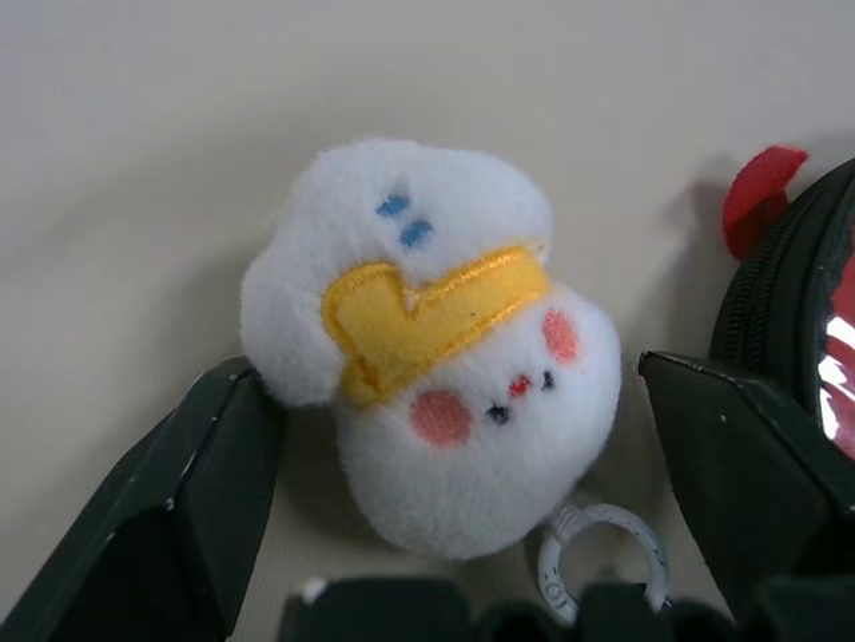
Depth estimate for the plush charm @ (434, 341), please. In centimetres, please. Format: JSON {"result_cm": 7.7}
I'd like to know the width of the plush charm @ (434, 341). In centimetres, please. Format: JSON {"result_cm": 4.6}
